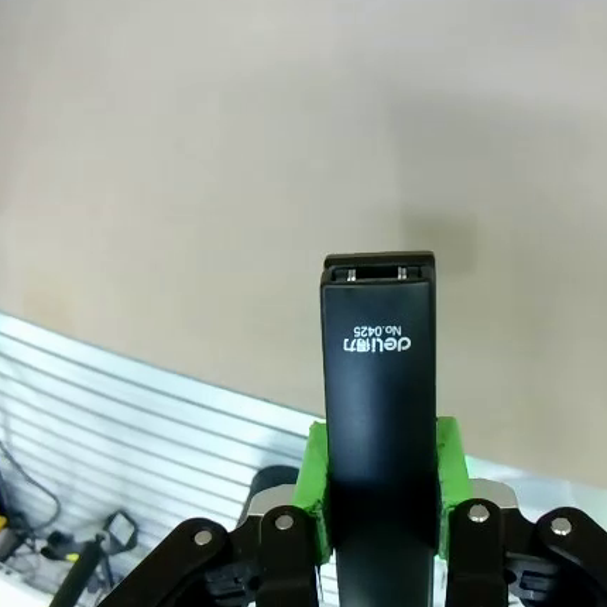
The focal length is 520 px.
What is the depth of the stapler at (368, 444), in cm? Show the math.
Real span ≈ 2.6 cm
Endpoints: (328, 445), (435, 443)
Span in the image = √((435 − 328)² + (445 − 443)²) = 107 px
Depth = focal length × real span / span in the image = 520 × 2.6 / 107 = 12.6 cm
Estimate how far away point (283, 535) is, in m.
0.10
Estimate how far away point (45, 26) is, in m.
0.22
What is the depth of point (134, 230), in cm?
27.0
